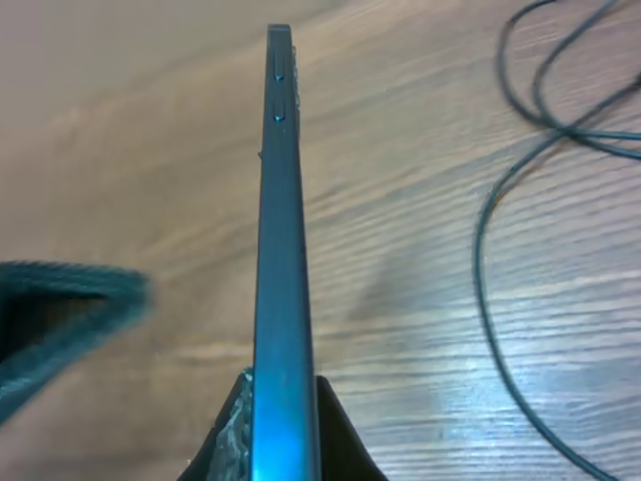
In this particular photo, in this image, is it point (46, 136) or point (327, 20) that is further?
point (46, 136)

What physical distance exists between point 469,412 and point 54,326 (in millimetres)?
232

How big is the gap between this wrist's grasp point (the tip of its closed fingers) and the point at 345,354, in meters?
0.218

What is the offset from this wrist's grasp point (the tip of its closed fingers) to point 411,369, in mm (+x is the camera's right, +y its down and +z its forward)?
(65, 51, 195)

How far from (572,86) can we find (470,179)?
0.114 meters

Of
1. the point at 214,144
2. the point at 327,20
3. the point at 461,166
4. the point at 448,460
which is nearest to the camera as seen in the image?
the point at 448,460

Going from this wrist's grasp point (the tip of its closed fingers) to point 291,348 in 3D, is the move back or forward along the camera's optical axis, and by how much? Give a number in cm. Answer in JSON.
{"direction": "back", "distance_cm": 2.9}

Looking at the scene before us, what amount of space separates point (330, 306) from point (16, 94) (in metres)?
0.530

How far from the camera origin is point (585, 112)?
338mm

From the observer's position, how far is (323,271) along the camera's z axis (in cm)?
34.3

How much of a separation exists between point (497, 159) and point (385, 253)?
0.373ft

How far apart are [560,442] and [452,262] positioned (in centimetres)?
12.5

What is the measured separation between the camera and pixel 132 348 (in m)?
0.364

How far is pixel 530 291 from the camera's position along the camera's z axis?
0.951 ft

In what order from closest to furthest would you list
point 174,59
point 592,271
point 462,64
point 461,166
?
point 592,271, point 461,166, point 462,64, point 174,59

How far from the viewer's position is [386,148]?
380 millimetres

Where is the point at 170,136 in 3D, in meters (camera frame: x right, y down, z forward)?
(-0.170, -0.117, 0.481)

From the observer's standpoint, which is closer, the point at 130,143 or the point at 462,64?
the point at 462,64

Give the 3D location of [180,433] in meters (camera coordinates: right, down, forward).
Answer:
(-0.104, 0.143, 0.316)

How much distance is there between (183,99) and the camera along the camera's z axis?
506 millimetres

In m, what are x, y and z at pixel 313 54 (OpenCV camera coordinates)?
(-0.008, -0.203, 0.470)

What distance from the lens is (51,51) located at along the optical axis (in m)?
0.507

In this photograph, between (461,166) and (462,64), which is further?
(462,64)

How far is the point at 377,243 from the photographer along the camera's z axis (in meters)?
0.340

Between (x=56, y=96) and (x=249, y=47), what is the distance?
27.7 cm

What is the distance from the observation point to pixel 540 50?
1.241ft

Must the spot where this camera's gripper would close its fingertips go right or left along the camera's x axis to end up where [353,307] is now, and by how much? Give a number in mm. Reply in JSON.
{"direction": "right", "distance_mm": 29}
